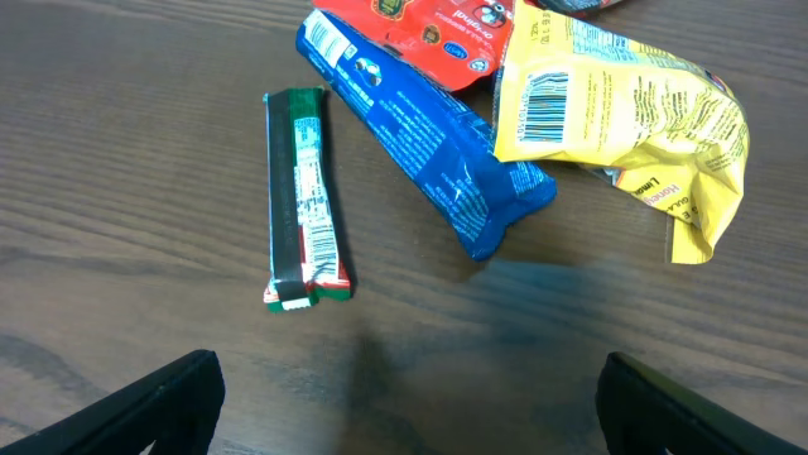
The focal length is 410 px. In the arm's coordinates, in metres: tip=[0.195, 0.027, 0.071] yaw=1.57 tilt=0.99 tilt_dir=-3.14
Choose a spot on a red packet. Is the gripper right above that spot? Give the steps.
Red packet: at (417, 30)
Spot straight below the gripper: (404, 415)
Error right in the image ≈ 0.005 m
Error up in the image ≈ 0.182 m
Image right, in the arm's axes = (cos(yaw), sin(yaw)) = (cos(1.57), sin(1.57)) = (0.001, 1.000)
Image up, in the arm's axes = (-sin(yaw), cos(yaw)) = (-1.000, 0.001)
Move = error right × image right + error up × image up = 0.005 × (0.001, 1.000) + 0.182 × (-1.000, 0.001) = (-0.182, 0.005) m
Target = tip + move = (0.195, 0.027) + (-0.182, 0.005) = (0.013, 0.032) m
Distance to move = √((-0.182)² + 0.005²) = 0.182 m
Lined up (within 0.02 m)? 0.182 ≥ 0.02, so no
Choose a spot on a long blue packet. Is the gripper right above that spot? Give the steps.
Long blue packet: at (429, 151)
Spot straight below the gripper: (404, 415)
Error right in the image ≈ 0.011 m
Error up in the image ≈ 0.111 m
Image right, in the arm's axes = (cos(yaw), sin(yaw)) = (cos(1.57), sin(1.57)) = (0.001, 1.000)
Image up, in the arm's axes = (-sin(yaw), cos(yaw)) = (-1.000, 0.001)
Move = error right × image right + error up × image up = 0.011 × (0.001, 1.000) + 0.111 × (-1.000, 0.001) = (-0.111, 0.011) m
Target = tip + move = (0.195, 0.027) + (-0.111, 0.011) = (0.084, 0.038) m
Distance to move = √((-0.111)² + 0.011²) = 0.112 m
Lined up (within 0.02 m)? 0.112 ≥ 0.02, so no
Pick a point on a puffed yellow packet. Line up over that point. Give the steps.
Puffed yellow packet: at (631, 114)
Spot straight below the gripper: (404, 415)
Error right in the image ≈ 0.097 m
Error up in the image ≈ 0.114 m
Image right, in the arm's axes = (cos(yaw), sin(yaw)) = (cos(1.57), sin(1.57)) = (0.001, 1.000)
Image up, in the arm's axes = (-sin(yaw), cos(yaw)) = (-1.000, 0.001)
Move = error right × image right + error up × image up = 0.097 × (0.001, 1.000) + 0.114 × (-1.000, 0.001) = (-0.114, 0.097) m
Target = tip + move = (0.195, 0.027) + (-0.114, 0.097) = (0.081, 0.124) m
Distance to move = √((-0.114)² + 0.097²) = 0.150 m
Already lined up (within 0.02 m)? 0.150 ≥ 0.02, so no
